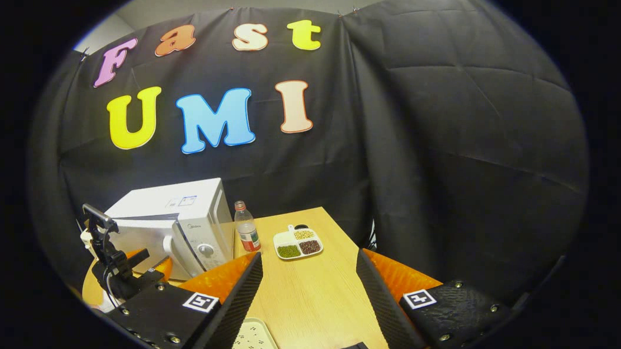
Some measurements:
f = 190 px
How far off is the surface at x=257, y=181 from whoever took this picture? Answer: 85.9 cm
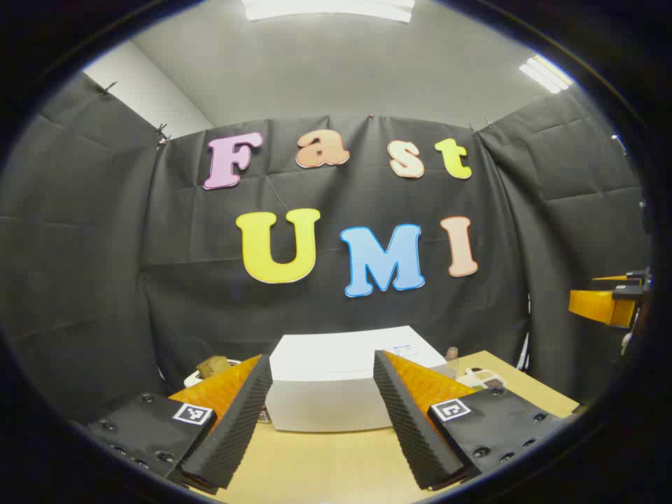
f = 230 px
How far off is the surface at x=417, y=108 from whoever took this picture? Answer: 194.7 cm
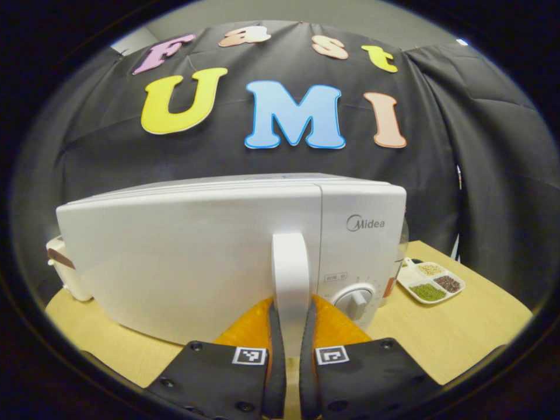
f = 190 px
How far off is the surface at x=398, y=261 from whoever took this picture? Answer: 24.4 cm
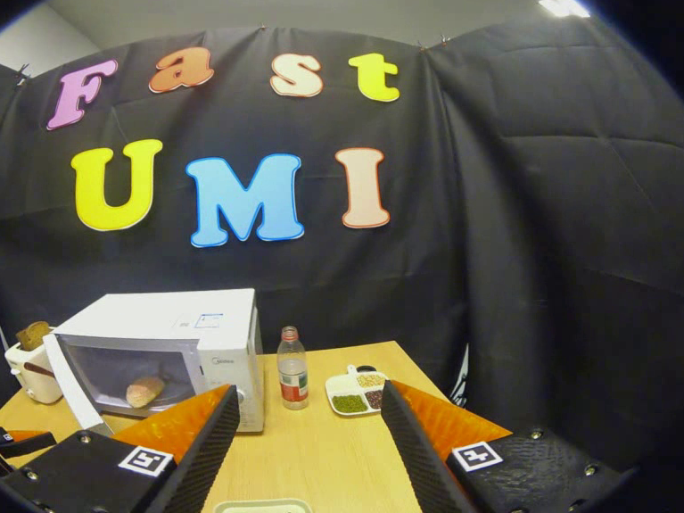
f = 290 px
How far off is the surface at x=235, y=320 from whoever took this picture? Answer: 46.1 cm
